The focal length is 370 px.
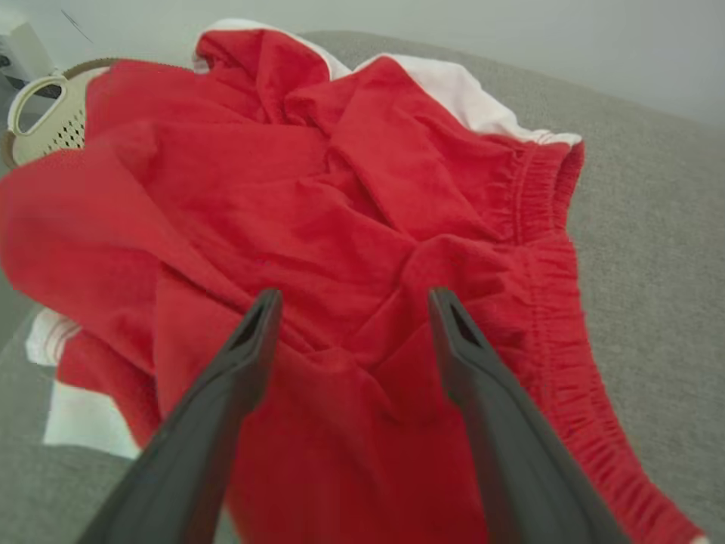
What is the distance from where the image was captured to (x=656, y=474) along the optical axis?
0.10m

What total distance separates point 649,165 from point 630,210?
0.129ft

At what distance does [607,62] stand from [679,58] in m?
0.06

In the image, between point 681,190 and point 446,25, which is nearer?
point 681,190

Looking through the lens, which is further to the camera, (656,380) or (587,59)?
(587,59)

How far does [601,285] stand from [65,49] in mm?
648

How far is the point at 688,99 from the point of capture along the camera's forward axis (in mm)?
345

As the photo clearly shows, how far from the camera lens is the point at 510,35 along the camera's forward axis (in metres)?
0.34

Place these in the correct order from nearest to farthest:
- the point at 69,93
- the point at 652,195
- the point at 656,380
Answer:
the point at 656,380, the point at 652,195, the point at 69,93

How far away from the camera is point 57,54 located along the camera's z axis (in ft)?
1.51

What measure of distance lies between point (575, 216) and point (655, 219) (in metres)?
0.04

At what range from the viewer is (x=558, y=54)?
0.34m

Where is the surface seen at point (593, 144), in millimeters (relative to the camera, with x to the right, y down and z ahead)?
(115, -63, 181)

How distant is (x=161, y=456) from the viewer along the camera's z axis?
0.06m

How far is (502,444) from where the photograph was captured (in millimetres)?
64

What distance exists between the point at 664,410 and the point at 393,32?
15.09 inches

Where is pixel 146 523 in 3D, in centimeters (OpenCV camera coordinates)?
(-3.2, 3.7, 4.9)

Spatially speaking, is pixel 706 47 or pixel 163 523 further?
pixel 706 47

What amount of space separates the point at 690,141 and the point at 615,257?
0.12 meters

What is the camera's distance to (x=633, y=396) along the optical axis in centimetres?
11.5

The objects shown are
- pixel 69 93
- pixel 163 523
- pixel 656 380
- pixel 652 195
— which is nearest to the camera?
pixel 163 523

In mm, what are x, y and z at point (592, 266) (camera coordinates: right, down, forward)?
(89, -2, 140)

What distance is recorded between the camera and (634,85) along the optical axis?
34.7cm
